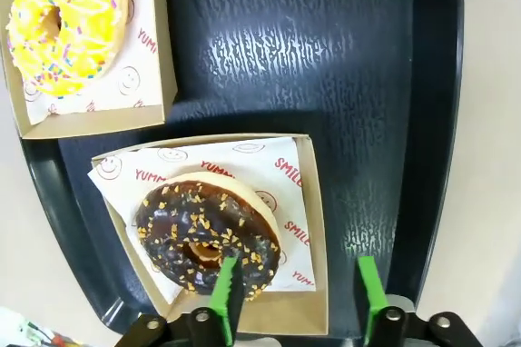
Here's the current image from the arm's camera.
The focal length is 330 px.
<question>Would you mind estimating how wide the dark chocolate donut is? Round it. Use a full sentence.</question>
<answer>From the image, the width of the dark chocolate donut is estimated at 0.08 metres.</answer>
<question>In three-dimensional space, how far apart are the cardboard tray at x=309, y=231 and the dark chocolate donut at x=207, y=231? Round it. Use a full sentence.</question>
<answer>The dark chocolate donut lies at a distance from the cardboard tray of about 0.06 metres.</answer>
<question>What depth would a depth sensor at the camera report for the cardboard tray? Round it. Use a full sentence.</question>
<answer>The camera is separated from the cardboard tray by 0.19 metres.</answer>
